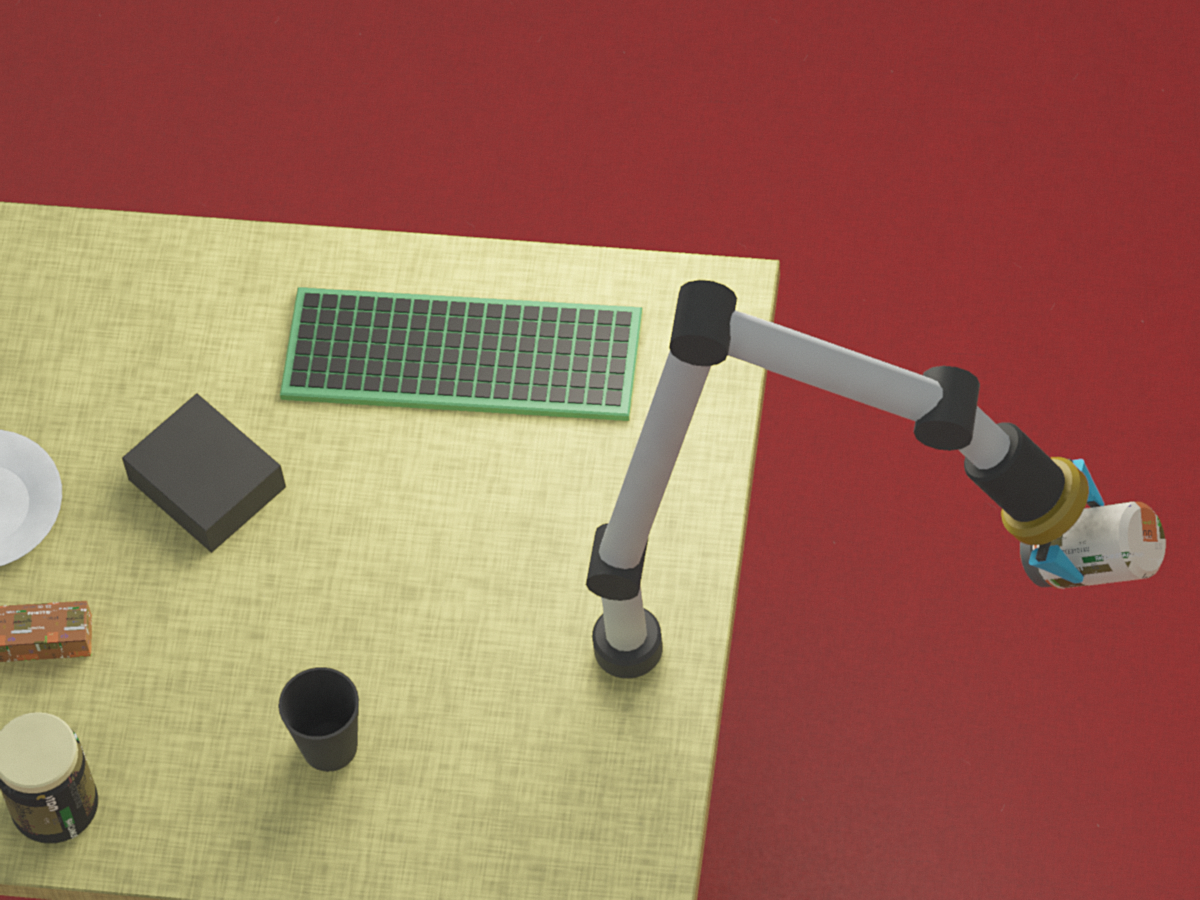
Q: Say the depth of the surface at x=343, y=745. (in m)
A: 4.61 metres
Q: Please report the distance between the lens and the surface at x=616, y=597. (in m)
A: 4.56 metres
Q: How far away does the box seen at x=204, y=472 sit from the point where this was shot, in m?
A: 4.79 metres
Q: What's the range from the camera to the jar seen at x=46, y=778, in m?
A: 4.54 metres
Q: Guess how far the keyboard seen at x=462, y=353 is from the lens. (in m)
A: 4.87 metres
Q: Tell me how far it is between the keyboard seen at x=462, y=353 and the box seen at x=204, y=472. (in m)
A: 0.29 metres
